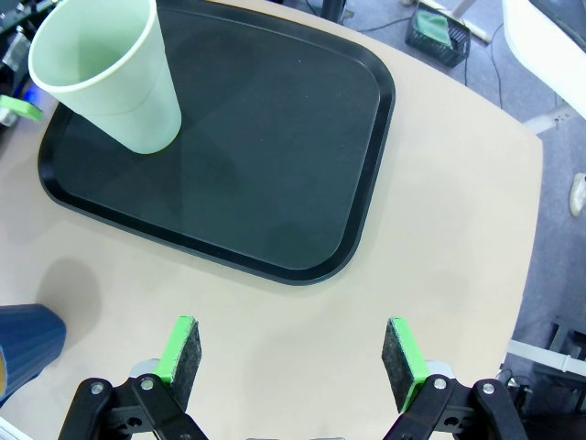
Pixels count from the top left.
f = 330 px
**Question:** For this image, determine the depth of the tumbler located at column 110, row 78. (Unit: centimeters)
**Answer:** 14.6

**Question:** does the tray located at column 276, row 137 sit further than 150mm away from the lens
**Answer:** Yes.

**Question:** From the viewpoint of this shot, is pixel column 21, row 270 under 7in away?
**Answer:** No.

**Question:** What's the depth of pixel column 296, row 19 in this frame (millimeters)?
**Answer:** 330

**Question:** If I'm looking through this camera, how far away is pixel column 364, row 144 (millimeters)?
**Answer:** 328

